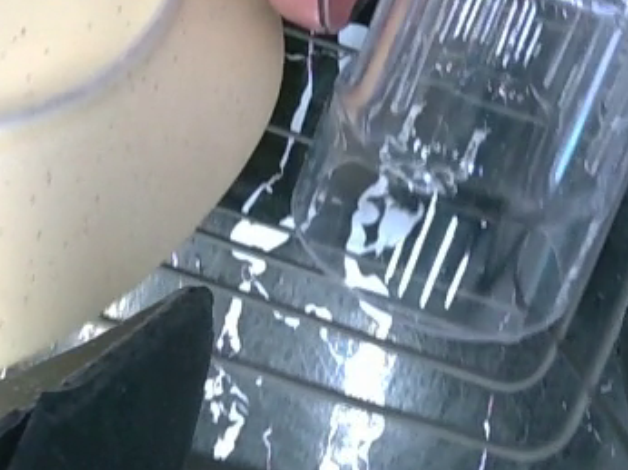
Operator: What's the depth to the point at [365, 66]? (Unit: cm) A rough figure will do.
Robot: 16 centimetres
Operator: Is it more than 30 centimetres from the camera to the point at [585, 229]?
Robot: no
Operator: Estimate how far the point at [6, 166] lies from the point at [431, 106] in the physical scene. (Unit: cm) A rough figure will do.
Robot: 8 centimetres
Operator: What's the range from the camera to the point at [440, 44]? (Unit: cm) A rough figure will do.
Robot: 15 centimetres
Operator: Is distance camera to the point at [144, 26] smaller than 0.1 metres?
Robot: no
